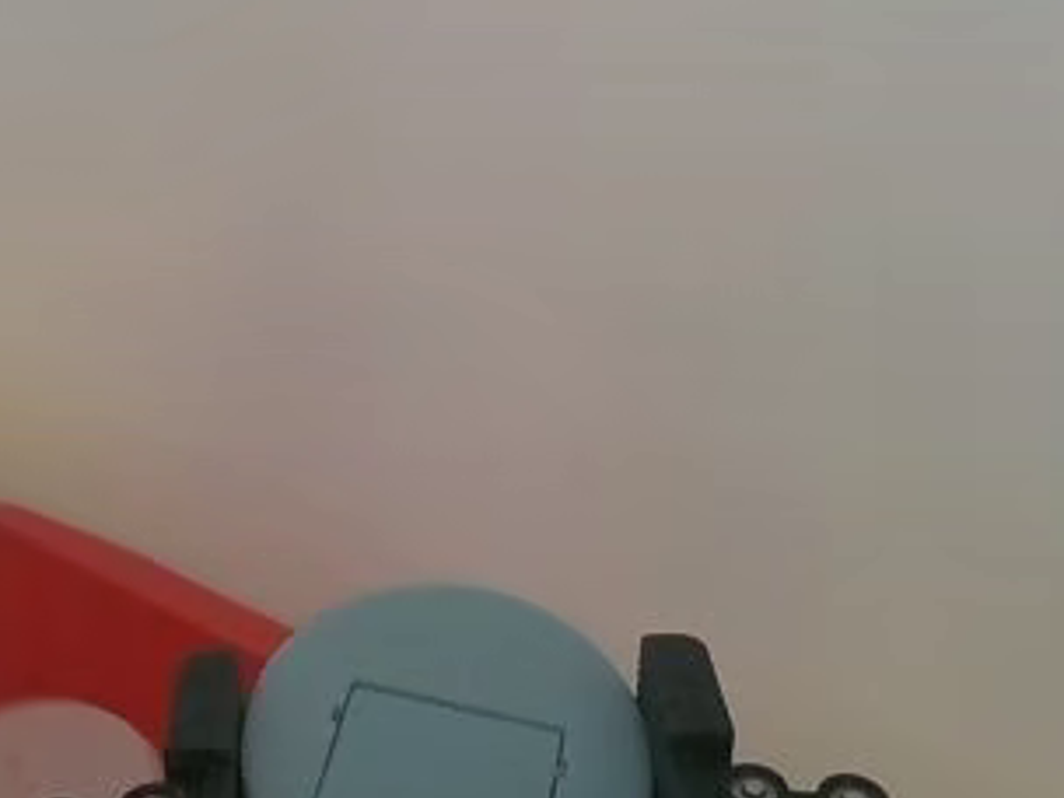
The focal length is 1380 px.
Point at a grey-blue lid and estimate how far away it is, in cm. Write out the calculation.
Position in the image: (442, 743)
Opposite edges: (246, 780), (645, 780)
Apparent span = 645 − 246 = 399 px
Physical span ≈ 4.4 cm
Distance from the camera = focal length × physical span ÷ apparent span = 1380 × 4.4 ÷ 399 = 15.2 cm
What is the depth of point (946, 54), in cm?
27.3
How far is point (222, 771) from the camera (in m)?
0.151
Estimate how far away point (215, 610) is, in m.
0.352
